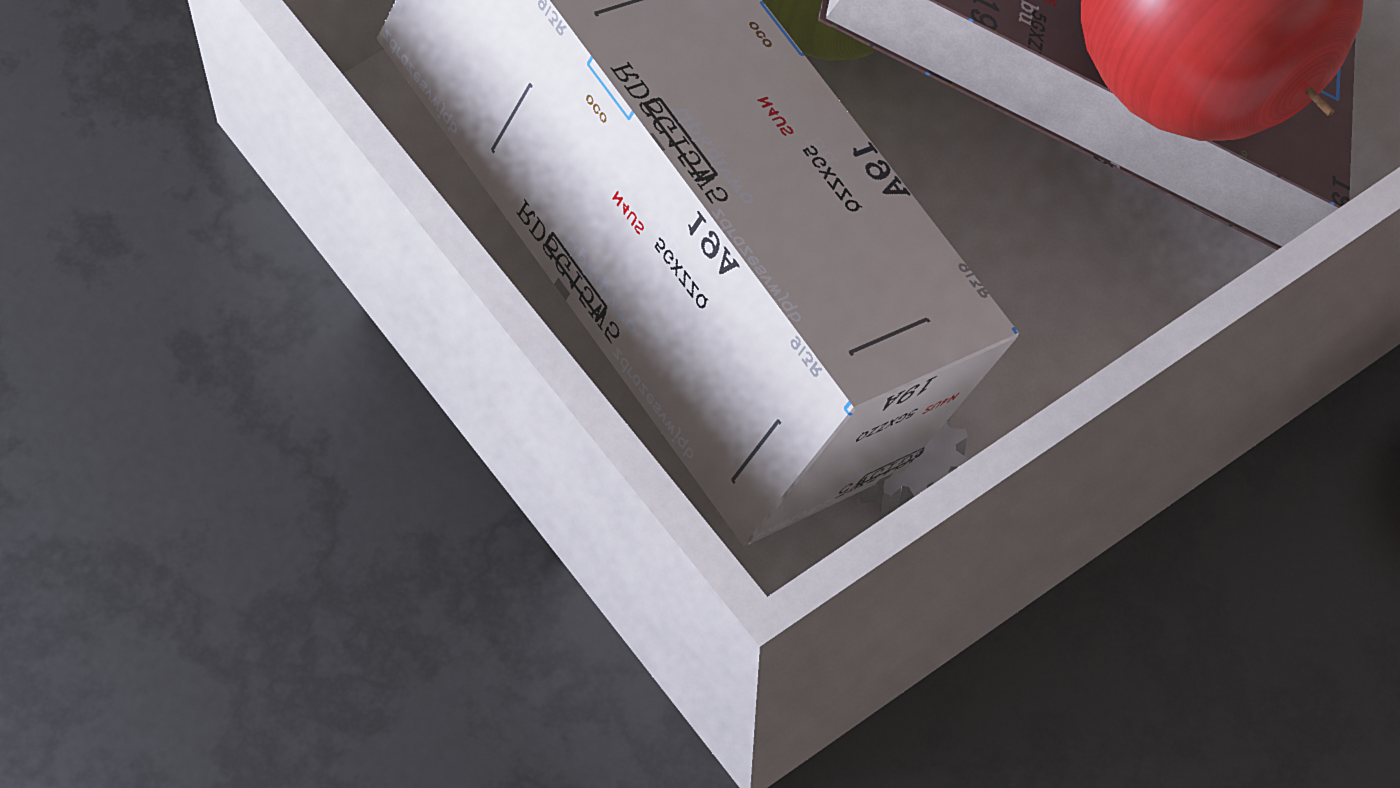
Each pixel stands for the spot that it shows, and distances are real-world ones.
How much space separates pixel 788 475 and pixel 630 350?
0.226 feet

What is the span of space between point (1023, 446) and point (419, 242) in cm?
18.6

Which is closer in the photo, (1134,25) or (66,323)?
(1134,25)

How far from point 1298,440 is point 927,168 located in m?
0.153

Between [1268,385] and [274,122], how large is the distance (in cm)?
32.1

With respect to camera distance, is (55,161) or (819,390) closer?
(819,390)

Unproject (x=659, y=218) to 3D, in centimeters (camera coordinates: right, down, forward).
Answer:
(-1.2, -5.1, 89.5)

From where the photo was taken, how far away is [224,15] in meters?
0.946

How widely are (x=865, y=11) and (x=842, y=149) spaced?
49mm

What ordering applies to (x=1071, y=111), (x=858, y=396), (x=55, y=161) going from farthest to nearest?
1. (x=55, y=161)
2. (x=1071, y=111)
3. (x=858, y=396)

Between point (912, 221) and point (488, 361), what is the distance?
0.433 feet

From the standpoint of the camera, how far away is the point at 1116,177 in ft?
3.380

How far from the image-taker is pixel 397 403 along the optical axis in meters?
0.992

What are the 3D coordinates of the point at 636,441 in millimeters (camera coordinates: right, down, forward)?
(-18, 13, 852)

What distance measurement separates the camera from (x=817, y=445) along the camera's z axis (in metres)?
0.875

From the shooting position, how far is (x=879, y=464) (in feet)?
3.052

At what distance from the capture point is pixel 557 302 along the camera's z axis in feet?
3.302

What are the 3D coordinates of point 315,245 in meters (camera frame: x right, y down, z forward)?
(-0.127, -0.049, 1.018)

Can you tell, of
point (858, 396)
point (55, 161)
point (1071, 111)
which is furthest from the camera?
point (55, 161)

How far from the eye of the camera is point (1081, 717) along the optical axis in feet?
3.098

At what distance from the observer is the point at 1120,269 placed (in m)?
1.014

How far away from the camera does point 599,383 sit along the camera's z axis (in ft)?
3.257
